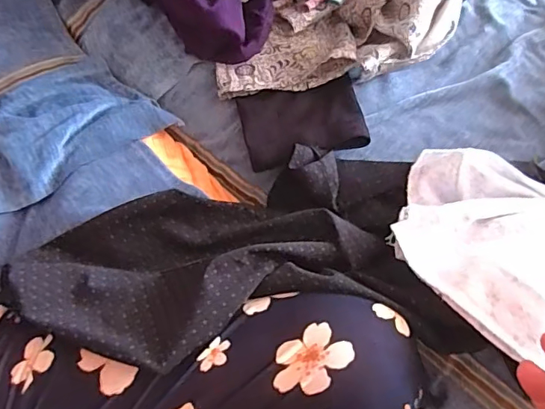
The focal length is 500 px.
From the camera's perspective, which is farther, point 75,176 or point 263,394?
point 75,176

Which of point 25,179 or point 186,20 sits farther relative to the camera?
point 186,20

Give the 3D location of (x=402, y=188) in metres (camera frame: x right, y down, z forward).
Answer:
(0.112, -0.014, 0.421)

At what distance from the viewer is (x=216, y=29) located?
0.48m

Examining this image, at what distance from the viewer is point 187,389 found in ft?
1.05

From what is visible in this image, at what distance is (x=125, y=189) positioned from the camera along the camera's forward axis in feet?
1.50

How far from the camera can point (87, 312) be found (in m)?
0.36

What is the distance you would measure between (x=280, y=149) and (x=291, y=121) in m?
0.04

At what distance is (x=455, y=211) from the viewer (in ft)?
1.17

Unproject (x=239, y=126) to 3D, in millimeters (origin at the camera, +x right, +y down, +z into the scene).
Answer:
(-32, -77, 493)

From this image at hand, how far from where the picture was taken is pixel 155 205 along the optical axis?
412 mm

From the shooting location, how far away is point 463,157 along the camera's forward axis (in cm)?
39.6

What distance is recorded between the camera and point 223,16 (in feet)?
1.54

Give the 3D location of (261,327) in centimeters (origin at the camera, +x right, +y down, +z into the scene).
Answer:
(-0.7, 8.0, 33.1)

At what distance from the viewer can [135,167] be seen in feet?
1.53

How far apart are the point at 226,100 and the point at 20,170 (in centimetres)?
20.0

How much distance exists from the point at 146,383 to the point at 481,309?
21.7 centimetres

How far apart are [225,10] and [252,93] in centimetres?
8.1

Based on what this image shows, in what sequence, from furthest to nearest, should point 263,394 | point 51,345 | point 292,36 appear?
point 292,36
point 51,345
point 263,394

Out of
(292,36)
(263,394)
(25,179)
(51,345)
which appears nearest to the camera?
(263,394)

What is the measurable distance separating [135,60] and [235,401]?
0.38m

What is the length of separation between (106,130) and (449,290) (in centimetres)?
34.7

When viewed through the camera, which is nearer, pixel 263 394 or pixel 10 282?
pixel 263 394
